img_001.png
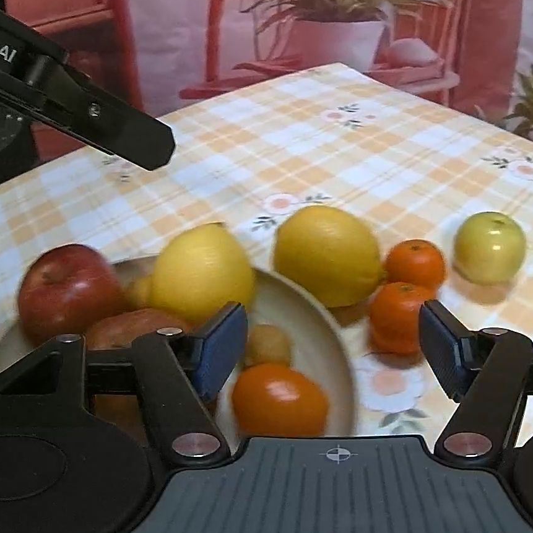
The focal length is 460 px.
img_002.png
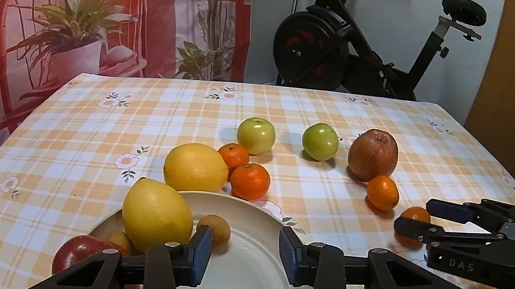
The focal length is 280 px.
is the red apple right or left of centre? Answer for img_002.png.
right
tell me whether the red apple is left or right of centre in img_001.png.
left
